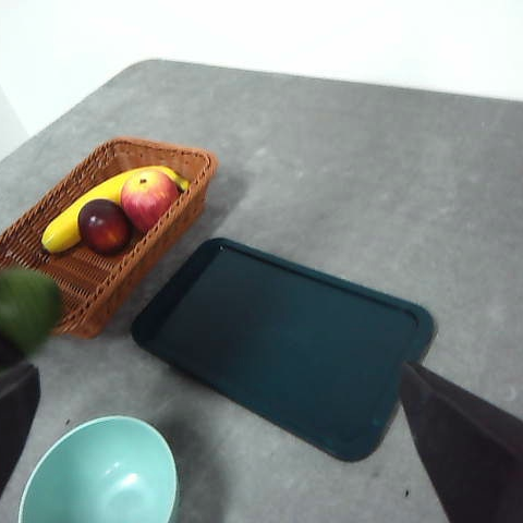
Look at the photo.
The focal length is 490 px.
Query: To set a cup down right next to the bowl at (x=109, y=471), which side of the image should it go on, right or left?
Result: left
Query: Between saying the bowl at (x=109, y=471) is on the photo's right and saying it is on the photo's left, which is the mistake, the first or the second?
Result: the first
